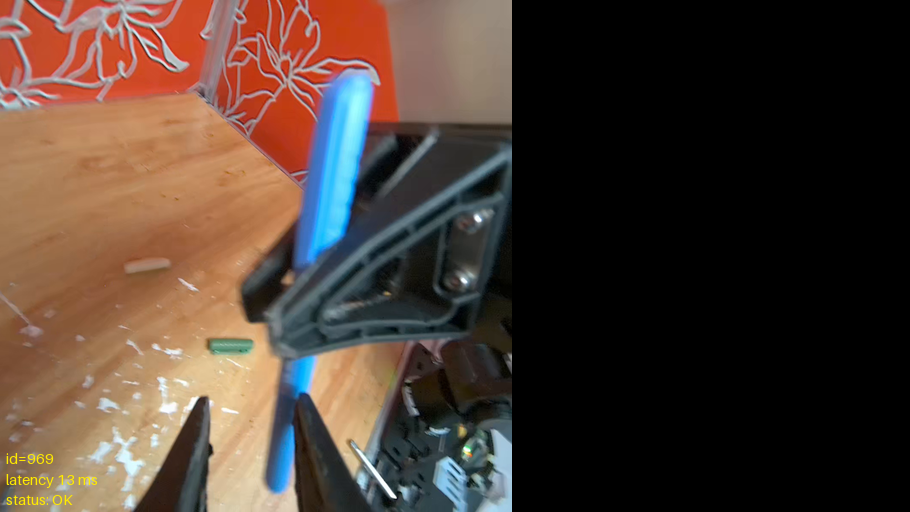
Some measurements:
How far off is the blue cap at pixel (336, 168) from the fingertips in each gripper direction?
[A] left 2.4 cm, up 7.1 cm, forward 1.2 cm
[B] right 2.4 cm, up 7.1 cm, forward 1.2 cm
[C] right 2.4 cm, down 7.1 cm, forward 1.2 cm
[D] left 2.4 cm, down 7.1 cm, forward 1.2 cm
B
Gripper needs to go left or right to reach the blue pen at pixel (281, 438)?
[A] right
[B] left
A
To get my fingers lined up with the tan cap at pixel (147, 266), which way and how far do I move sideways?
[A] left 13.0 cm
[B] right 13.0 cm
A
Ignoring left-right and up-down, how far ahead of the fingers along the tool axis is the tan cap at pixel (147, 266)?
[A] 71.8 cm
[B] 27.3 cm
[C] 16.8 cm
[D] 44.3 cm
B
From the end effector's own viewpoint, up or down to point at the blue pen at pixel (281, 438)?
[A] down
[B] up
A
